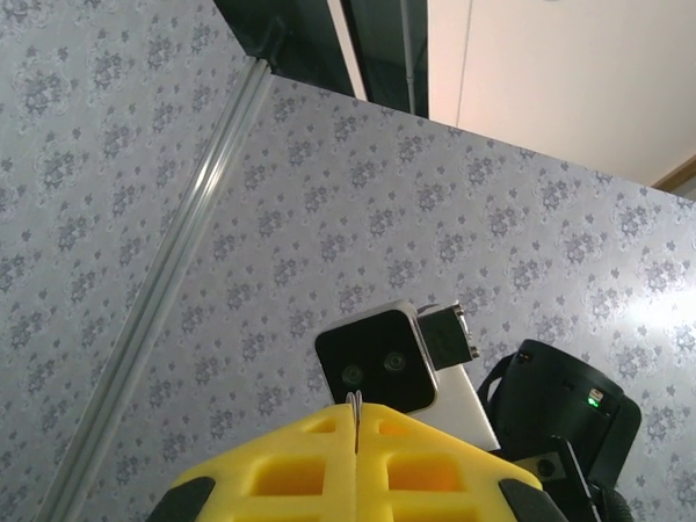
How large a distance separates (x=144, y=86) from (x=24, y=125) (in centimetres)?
17.0

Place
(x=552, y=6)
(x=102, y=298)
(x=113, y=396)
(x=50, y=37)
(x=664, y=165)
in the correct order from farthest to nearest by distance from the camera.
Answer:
(x=664, y=165) > (x=552, y=6) > (x=113, y=396) > (x=102, y=298) > (x=50, y=37)

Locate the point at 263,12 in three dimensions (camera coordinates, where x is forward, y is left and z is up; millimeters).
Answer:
(3441, 640, 1894)

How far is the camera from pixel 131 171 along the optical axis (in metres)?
0.63

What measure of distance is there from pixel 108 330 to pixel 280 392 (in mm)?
283

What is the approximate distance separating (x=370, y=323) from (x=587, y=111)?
268.9 centimetres

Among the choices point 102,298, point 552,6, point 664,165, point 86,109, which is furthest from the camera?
point 664,165

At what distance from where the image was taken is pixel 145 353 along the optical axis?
0.75m

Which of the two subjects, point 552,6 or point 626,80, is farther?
point 626,80

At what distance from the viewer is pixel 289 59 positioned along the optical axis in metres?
3.52

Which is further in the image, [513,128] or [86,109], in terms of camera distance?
[513,128]

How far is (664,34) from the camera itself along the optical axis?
1.77 meters

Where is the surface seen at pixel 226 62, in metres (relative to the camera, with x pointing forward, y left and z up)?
(0.736, 0.197, 0.323)

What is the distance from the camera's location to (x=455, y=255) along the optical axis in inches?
27.43

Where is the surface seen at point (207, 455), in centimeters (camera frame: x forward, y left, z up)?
(71.2, 22.2, -30.6)

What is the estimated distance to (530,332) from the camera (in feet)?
2.17

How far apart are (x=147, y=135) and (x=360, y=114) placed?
333mm

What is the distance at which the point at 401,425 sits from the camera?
0.264ft

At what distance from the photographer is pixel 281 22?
136.84 inches

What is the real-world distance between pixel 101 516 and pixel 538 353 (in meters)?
0.78

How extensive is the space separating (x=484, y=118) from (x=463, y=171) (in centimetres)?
236.6

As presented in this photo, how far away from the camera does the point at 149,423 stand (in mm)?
736

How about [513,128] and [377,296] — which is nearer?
[377,296]
